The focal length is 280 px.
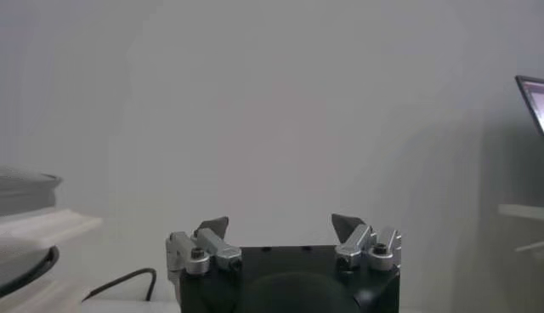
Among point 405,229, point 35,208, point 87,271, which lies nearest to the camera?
point 35,208

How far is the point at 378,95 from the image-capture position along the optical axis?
54.8cm

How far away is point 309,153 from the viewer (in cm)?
52.5

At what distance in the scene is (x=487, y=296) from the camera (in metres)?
0.578

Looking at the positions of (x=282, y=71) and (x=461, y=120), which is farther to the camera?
(x=461, y=120)

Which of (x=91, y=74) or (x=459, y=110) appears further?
(x=459, y=110)

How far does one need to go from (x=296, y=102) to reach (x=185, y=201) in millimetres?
268

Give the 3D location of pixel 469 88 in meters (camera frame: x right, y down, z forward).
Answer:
(0.410, -0.154, 0.581)

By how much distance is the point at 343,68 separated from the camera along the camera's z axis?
0.537 metres

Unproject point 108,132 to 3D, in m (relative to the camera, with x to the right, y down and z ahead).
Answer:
(-0.286, -0.051, 0.479)

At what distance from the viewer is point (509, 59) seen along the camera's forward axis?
0.600 meters

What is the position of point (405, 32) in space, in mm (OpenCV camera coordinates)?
(265, -259, 559)

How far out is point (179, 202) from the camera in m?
0.492

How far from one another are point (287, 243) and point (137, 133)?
331 millimetres

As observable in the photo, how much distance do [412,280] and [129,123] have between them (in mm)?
610

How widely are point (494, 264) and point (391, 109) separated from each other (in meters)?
0.396

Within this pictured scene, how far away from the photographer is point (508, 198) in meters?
0.592

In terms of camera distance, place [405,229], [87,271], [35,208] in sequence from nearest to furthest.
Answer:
[35,208], [87,271], [405,229]

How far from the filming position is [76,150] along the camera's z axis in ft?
1.555

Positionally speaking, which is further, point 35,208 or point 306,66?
point 306,66

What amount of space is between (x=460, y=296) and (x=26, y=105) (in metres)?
0.886

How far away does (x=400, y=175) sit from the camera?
553 mm

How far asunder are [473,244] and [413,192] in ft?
0.576
